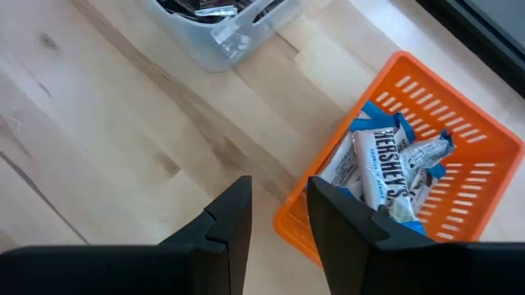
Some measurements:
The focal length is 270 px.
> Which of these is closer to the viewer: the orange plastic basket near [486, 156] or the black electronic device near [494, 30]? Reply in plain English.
The nearer to the camera, of the orange plastic basket near [486, 156] and the black electronic device near [494, 30], is the orange plastic basket.
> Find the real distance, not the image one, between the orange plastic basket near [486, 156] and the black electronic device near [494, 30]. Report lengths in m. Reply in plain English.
Taking depth into account, the orange plastic basket near [486, 156] and the black electronic device near [494, 30] are 0.130m apart.
